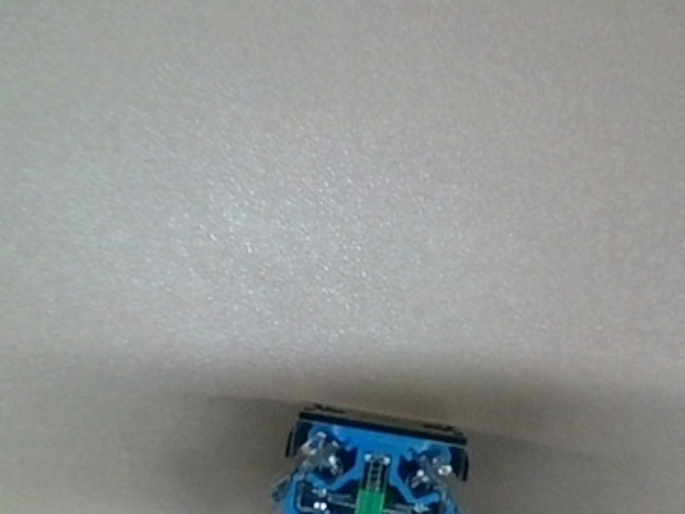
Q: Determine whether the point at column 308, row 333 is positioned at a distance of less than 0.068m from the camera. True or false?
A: false
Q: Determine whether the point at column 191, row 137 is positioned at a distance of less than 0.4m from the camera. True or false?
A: true
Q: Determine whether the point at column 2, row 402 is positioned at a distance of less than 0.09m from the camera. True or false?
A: false
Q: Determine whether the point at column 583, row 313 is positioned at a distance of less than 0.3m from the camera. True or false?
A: true
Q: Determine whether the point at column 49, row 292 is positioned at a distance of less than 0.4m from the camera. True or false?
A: true
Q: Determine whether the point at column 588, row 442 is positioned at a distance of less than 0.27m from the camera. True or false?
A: true
